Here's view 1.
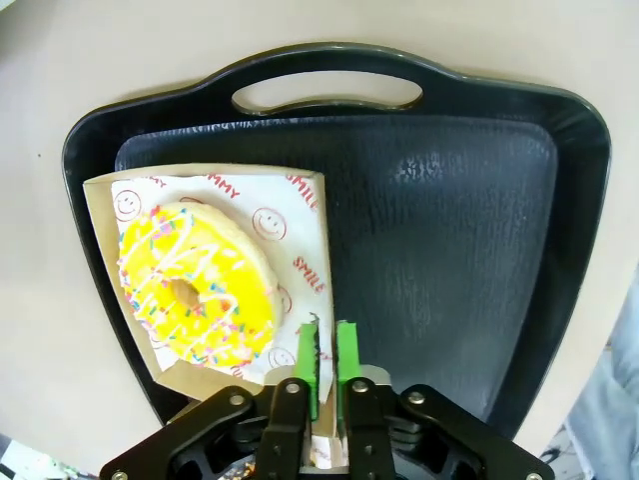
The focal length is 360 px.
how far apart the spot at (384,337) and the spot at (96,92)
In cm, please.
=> 22.9 cm
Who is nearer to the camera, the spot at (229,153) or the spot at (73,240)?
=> the spot at (229,153)
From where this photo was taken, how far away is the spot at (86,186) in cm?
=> 15.5 cm
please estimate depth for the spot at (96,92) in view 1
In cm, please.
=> 16.7 cm
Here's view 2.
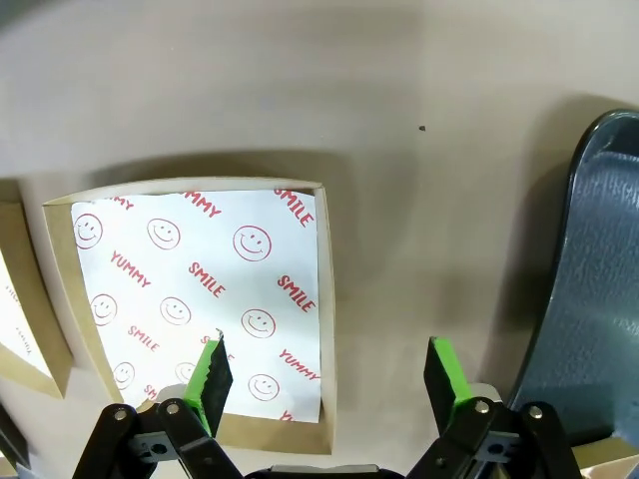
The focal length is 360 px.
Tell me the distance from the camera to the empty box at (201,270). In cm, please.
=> 16.8 cm
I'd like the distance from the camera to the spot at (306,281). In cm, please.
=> 16.3 cm
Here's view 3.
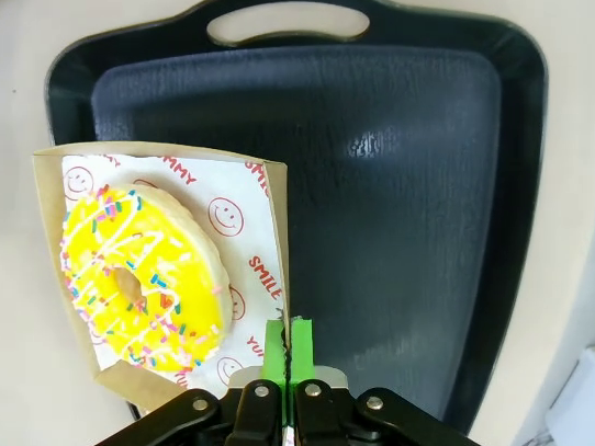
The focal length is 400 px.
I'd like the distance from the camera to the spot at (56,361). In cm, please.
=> 31.2 cm
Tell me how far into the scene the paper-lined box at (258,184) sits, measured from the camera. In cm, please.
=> 13.8 cm
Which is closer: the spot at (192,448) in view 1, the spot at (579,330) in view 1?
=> the spot at (192,448) in view 1
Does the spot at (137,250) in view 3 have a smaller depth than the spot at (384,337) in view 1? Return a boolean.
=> true
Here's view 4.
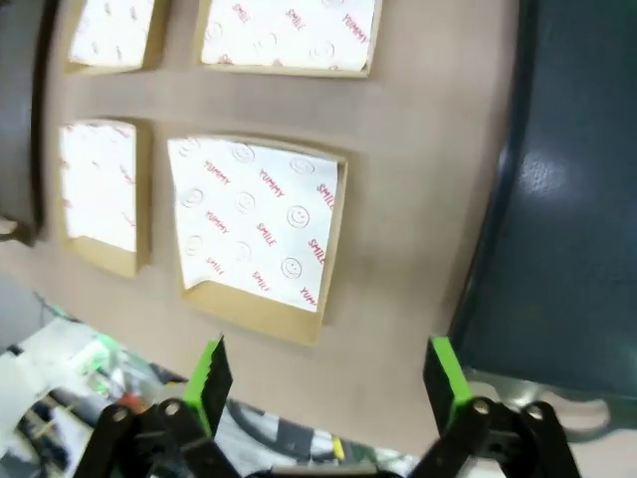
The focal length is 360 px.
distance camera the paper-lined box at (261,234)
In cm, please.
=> 28.9 cm
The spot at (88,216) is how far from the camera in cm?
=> 34.9 cm
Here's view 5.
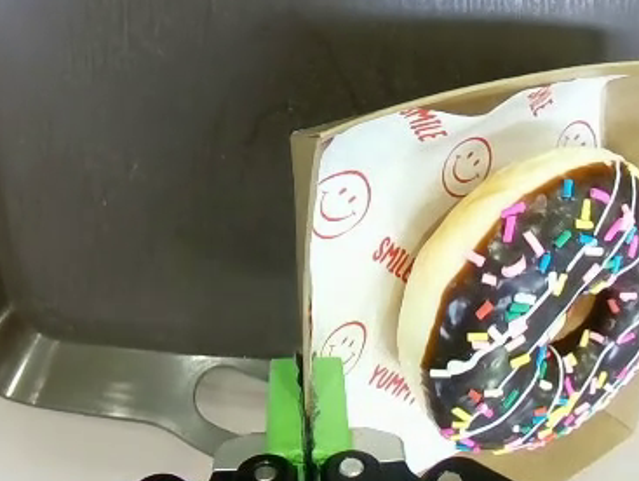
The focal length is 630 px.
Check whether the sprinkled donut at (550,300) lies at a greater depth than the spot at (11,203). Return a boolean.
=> false
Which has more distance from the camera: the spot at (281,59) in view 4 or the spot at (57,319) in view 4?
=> the spot at (57,319) in view 4
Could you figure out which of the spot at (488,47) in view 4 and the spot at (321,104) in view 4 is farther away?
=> the spot at (321,104) in view 4
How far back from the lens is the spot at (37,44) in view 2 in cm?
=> 13.0 cm
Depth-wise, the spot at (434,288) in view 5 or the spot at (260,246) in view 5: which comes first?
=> the spot at (434,288) in view 5
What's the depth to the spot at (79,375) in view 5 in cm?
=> 25.1 cm
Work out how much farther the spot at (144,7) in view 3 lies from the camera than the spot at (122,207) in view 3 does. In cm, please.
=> 6.0 cm
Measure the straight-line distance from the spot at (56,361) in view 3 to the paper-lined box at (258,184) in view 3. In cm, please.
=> 30.9 cm
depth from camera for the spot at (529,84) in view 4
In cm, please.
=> 19.0 cm
